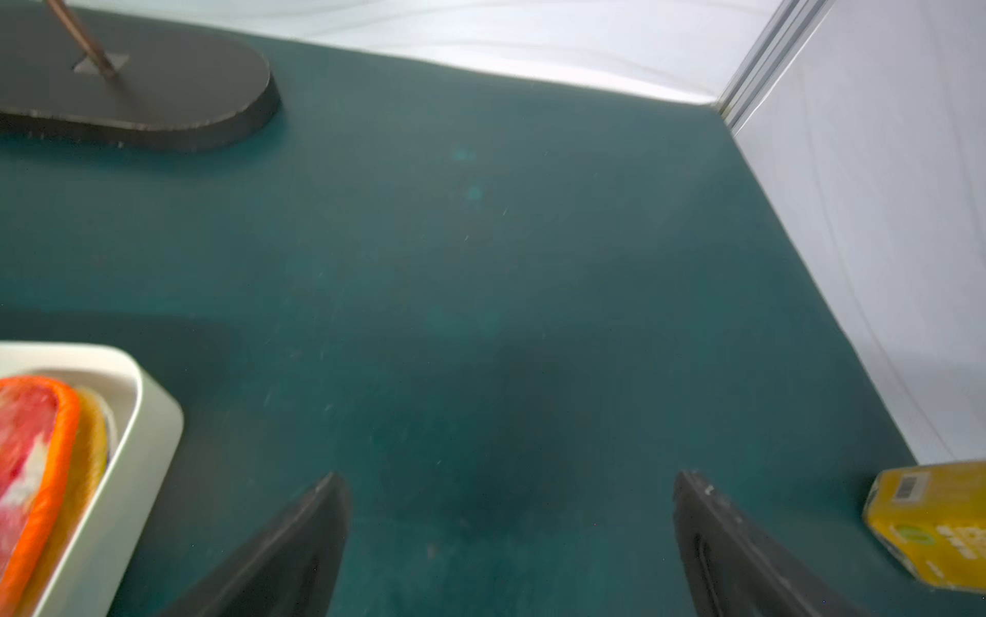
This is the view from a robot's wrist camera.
Question: Robot, is the white storage box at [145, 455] under 0.1 metres from your finger tips? Write 1 for yes and 0 for no.
Answer: 0

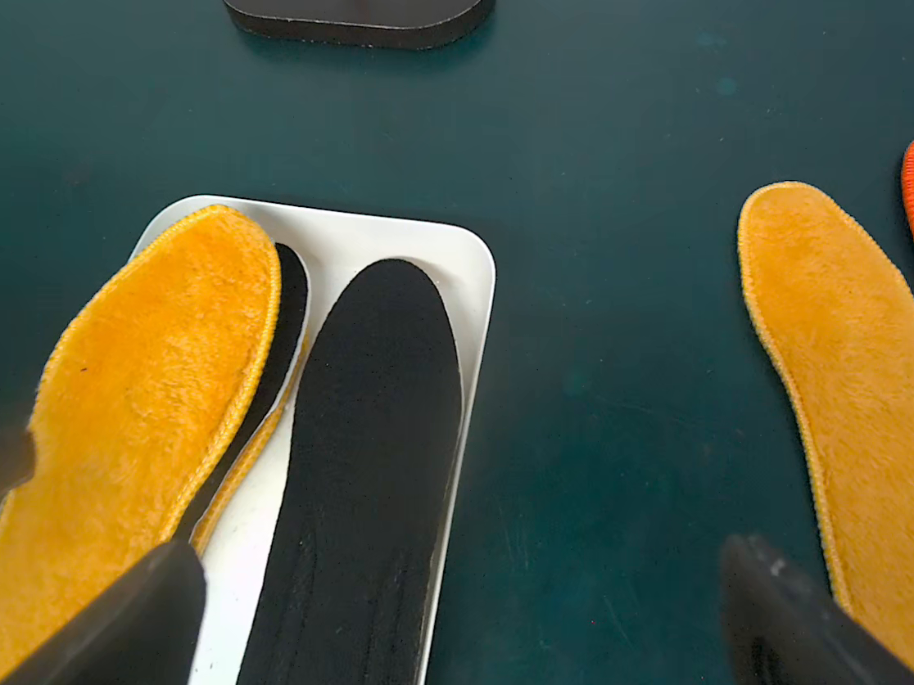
Question: Robot, is the orange-yellow insole at [836, 317] under 0.12 metres from your finger tips? Write 1 for yes and 0 for no.
Answer: 0

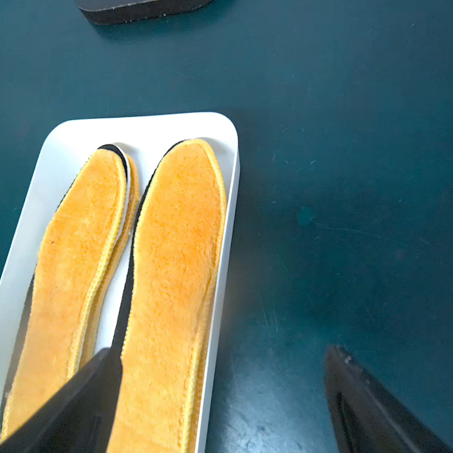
Question: Robot, is the orange-yellow insole at [179, 230] under 0.06 metres from your finger tips? Write 1 for yes and 0 for no.
Answer: 0

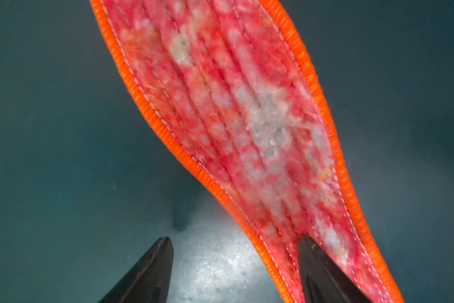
Question: Robot, is the red white-speckled fabric insole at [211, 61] under 0.2 metres from your finger tips? Write 1 for yes and 0 for no.
Answer: 1

